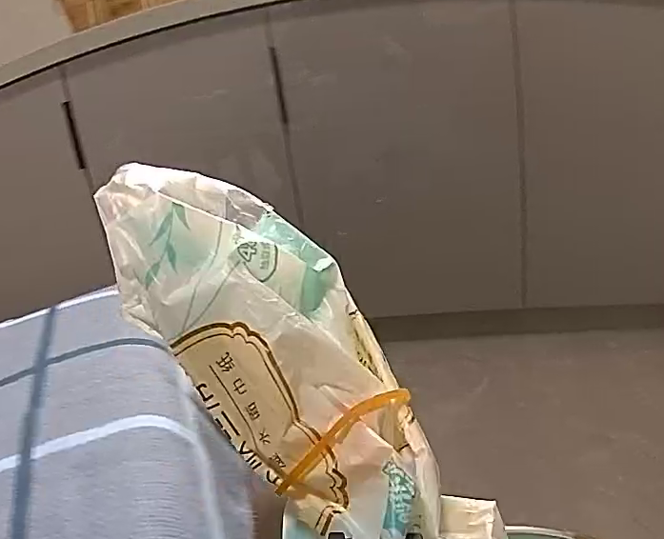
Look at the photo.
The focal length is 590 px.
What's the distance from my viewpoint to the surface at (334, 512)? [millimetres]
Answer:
118 mm.
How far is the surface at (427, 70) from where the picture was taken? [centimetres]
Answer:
100 cm.
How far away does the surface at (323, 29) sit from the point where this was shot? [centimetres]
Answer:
99 cm.
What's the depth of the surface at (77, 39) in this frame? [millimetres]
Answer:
1020 mm.
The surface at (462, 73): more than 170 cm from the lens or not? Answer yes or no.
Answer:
No.
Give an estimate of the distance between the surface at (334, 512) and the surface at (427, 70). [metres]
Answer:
0.98 m.
